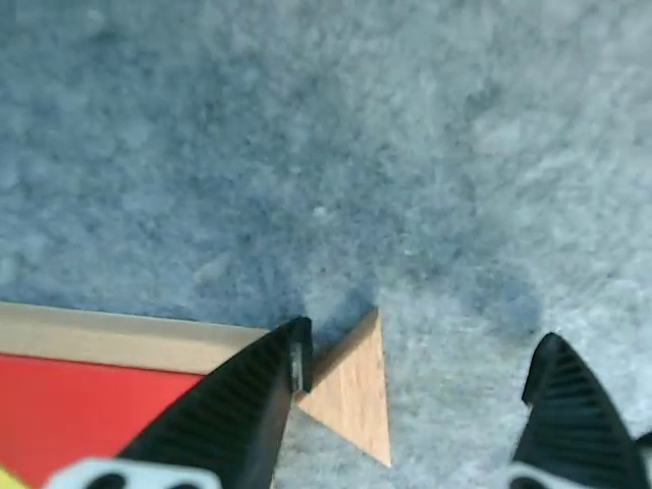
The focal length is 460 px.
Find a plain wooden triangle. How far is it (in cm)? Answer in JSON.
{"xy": [347, 399], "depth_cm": 11.8}
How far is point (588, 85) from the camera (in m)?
0.09
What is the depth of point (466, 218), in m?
0.10
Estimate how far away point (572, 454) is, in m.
0.08
